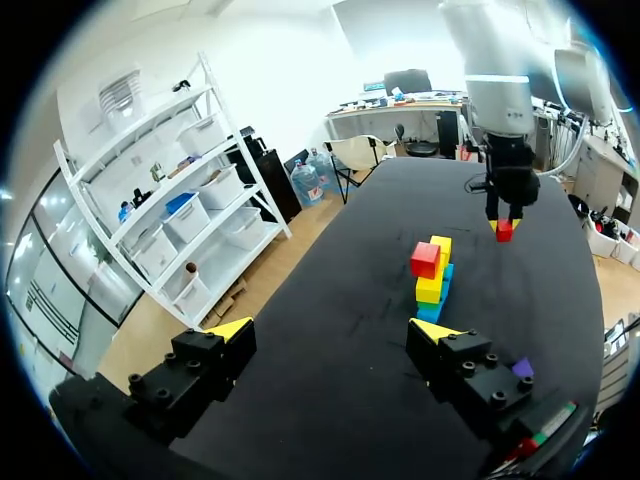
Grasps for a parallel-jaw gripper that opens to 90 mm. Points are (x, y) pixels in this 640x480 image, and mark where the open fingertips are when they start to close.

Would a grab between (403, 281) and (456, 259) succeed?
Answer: Yes

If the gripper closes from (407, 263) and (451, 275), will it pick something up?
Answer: Yes

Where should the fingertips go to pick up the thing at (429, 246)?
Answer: [[407, 256], [456, 270]]

